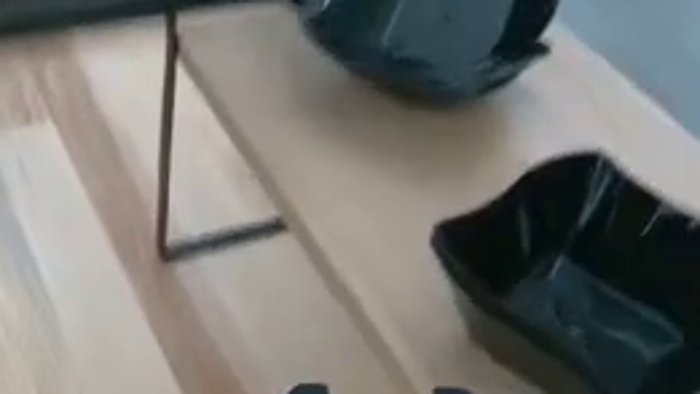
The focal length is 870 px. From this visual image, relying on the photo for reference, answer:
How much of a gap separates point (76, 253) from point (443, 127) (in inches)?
9.11

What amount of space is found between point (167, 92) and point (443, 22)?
5.31 inches

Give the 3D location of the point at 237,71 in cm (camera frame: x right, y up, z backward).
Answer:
(-5.1, 5.6, -39.5)

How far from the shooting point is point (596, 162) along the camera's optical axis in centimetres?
31.8

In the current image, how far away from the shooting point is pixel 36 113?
1.905ft

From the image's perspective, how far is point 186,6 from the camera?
2.326 feet

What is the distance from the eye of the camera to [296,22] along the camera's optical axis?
43.1 cm

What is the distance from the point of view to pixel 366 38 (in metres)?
0.386

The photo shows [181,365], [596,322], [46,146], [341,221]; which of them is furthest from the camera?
[46,146]

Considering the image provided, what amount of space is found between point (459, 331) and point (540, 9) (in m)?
0.152

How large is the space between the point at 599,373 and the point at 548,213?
79 mm

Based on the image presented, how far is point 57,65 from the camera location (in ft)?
2.044

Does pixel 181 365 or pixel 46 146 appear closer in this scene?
pixel 181 365

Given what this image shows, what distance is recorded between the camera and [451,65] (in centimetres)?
38.3

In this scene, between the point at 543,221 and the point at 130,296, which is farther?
the point at 130,296

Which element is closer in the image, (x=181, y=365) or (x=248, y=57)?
(x=248, y=57)

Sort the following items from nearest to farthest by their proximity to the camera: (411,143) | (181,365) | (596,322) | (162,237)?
(596,322) < (411,143) < (181,365) < (162,237)

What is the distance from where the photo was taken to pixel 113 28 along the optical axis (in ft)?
2.200

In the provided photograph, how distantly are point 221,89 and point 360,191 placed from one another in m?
0.083

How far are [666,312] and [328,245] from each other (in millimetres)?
120

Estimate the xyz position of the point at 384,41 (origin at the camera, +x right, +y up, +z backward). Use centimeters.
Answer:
(1.4, 6.7, -38.8)

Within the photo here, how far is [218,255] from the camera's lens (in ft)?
1.677

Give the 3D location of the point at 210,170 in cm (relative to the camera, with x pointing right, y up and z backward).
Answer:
(-9.1, 1.7, -56.9)
